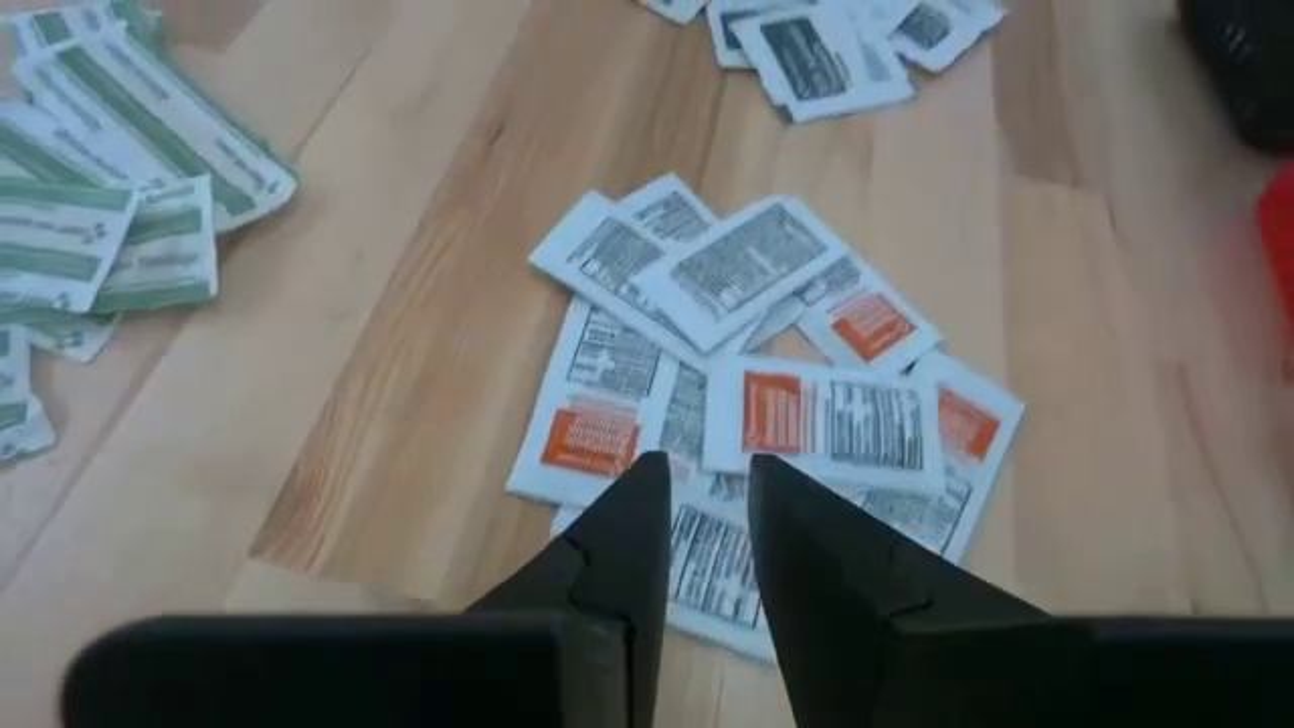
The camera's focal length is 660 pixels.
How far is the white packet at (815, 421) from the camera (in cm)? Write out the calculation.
True size ≈ 6.1 cm
Opposite edges: (707, 411), (936, 434)
Size in the image = √((936 - 707)² + (434 - 411)²) = 230 px
Depth = focal length · true size / size in the image = 660 · 6.1 / 230 = 17.5 cm
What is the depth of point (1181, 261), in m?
0.213
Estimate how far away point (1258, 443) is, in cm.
18.3
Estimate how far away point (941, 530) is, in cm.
16.1
